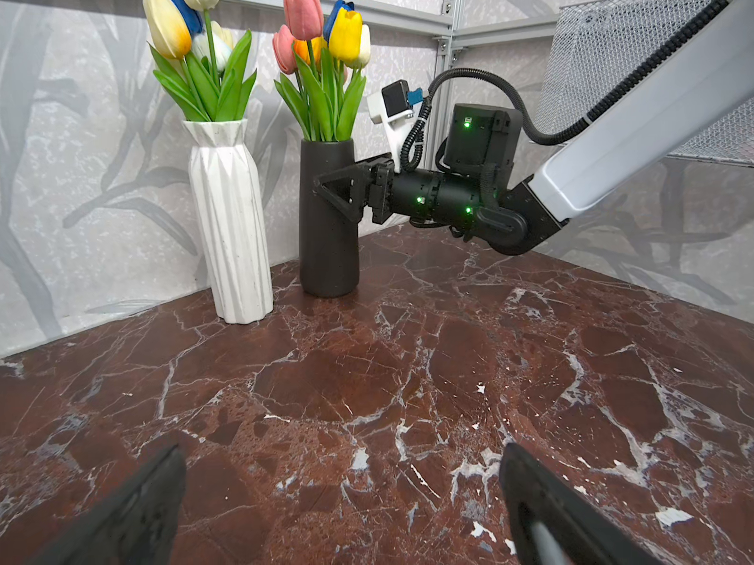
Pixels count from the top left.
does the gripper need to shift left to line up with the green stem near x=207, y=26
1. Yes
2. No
1
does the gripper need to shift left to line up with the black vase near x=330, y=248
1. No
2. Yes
2
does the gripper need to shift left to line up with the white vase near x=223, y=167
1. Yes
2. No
1
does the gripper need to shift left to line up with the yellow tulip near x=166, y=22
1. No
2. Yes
2
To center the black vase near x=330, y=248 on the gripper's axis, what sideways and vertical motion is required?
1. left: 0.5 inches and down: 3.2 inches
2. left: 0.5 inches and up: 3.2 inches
1
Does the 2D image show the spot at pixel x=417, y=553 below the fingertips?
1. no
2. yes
2
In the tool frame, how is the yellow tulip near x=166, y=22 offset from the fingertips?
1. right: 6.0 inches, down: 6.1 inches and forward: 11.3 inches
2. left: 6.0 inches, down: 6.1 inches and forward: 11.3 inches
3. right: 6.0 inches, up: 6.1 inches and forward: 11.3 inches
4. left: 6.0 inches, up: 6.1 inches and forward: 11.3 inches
4
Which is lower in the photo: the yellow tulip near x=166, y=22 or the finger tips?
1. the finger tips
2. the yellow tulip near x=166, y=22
1
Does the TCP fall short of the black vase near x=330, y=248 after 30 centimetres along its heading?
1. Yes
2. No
1
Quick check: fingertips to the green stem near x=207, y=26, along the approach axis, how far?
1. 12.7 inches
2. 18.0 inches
1
